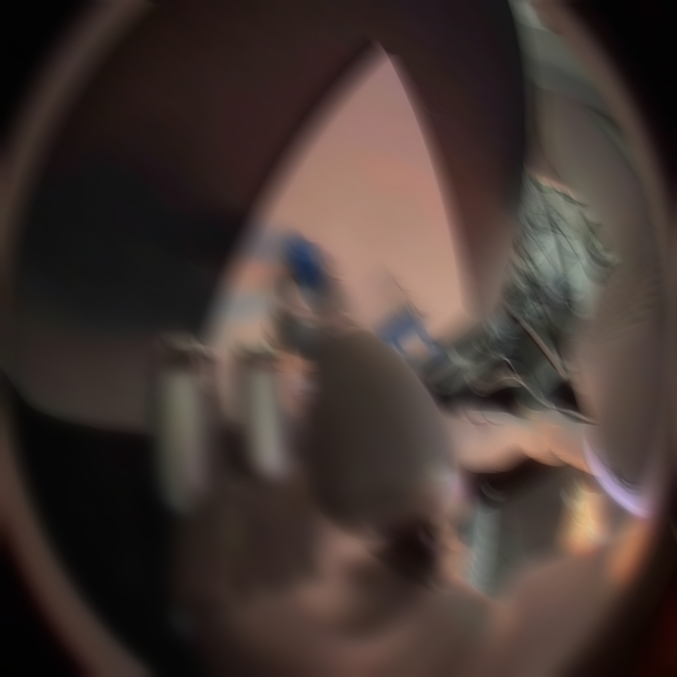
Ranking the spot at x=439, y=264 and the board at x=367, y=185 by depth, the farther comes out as the spot at x=439, y=264.
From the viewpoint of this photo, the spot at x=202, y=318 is 12.7 cm away.
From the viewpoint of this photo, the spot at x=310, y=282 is 11.7 cm away.
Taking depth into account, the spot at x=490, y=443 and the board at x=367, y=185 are 47.1 cm apart.
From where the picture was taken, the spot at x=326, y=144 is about 7.3 cm away.
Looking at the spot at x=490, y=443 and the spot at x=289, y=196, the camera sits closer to the spot at x=289, y=196.
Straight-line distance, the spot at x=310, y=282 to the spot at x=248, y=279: 4.1 cm.
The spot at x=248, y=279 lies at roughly 11.5 cm from the camera.
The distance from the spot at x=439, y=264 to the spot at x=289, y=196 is 15.8 cm.
